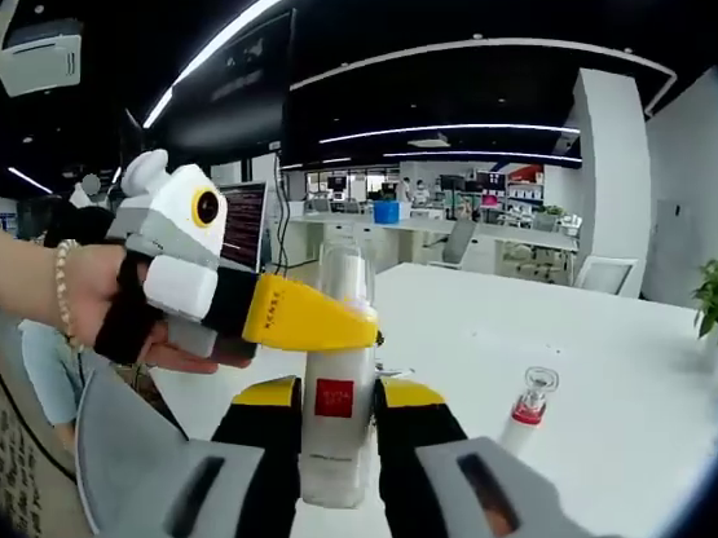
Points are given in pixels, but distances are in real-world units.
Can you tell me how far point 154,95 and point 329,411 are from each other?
3963 millimetres

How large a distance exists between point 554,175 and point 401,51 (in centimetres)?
503.0

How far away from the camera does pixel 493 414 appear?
1.184ft

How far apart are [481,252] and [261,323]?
2446 millimetres

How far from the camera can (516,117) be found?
3.549 metres

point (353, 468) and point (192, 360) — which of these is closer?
point (353, 468)

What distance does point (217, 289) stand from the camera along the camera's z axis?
0.097 m

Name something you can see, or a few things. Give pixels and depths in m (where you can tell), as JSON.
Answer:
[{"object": "white table", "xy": [603, 338]}, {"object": "red collar", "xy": [527, 417], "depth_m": 0.207}, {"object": "white pump bottle", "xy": [334, 448], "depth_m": 0.087}]

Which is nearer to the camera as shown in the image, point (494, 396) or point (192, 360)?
point (192, 360)

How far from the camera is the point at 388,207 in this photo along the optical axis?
9.646 ft

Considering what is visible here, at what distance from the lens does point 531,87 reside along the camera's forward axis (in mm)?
2513

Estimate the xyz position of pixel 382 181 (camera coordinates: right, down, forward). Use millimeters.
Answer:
(522, -1898, 5715)

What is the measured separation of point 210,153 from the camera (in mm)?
575

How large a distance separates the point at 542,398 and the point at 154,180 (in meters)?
0.376

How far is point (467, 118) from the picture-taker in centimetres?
401.9

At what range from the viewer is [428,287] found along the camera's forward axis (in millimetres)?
977

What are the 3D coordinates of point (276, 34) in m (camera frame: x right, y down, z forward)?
(-0.170, -0.511, 0.406)

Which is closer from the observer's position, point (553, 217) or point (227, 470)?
point (227, 470)
